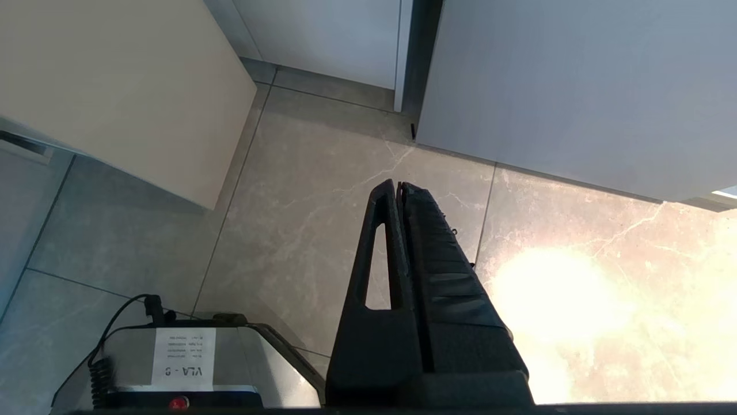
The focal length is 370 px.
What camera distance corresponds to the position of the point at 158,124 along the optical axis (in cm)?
58.1

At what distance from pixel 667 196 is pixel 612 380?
1.297 feet

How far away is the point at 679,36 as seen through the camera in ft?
1.315

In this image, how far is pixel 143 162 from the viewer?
0.571 m

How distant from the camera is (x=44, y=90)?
1.299ft

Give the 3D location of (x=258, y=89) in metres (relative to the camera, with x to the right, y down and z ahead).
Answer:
(-0.268, -0.284, 0.878)

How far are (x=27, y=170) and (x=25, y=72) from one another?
52.1 cm

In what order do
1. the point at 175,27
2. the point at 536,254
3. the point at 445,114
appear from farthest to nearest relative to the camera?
the point at 536,254 > the point at 445,114 > the point at 175,27

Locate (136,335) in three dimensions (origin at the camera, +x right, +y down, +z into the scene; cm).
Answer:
(-37.2, 20.1, 58.2)

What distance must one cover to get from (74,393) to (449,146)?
0.804 metres

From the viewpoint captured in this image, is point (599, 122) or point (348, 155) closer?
point (599, 122)

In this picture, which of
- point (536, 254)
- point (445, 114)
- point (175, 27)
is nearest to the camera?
point (175, 27)

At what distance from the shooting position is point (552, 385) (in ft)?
2.462

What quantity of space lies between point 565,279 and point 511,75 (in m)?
0.479

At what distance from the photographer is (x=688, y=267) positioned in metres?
0.786

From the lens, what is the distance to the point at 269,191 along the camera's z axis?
839 millimetres

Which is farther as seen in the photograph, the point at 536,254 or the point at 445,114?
the point at 536,254

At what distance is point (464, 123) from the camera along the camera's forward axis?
0.687m

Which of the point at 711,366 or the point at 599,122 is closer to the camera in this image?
the point at 599,122

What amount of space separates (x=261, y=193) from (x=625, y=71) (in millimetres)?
696

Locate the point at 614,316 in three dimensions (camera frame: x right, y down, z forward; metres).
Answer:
(0.512, 0.226, 0.772)

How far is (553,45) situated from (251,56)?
61.4 centimetres

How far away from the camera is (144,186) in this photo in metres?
0.850
